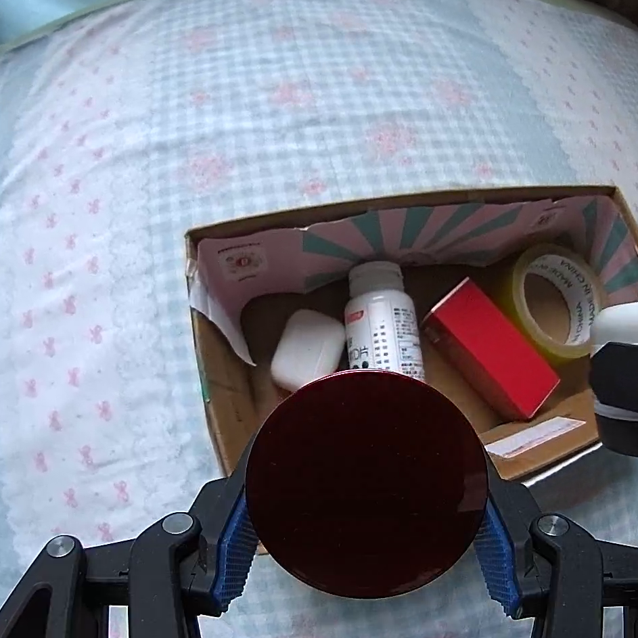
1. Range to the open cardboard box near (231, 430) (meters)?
0.196
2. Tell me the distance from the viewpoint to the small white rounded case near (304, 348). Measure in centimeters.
27.0
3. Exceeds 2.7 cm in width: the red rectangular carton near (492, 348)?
yep
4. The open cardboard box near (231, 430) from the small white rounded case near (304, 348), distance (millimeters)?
88
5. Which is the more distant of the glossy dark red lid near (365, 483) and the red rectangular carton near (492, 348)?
red rectangular carton
